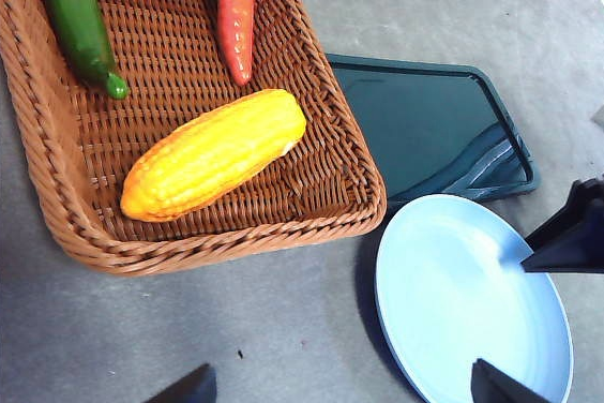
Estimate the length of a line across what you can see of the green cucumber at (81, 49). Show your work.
True size ≈ 2.7 cm
Edges: (64, 56), (108, 40)
Apparent size = √((108 - 64)² + (56 - 40)²) = 47 px
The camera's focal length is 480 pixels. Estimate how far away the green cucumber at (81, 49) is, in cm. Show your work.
Distance = focal length × true size / apparent size = 480 × 2.7 / 47 = 27.6 cm
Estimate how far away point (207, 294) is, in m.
0.299
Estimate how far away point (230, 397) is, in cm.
28.1
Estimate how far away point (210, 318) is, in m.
0.294
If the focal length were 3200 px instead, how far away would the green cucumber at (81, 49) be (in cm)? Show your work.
Distance = focal length × true size / apparent size = 3200 × 2.7 / 47 = 183.8 cm
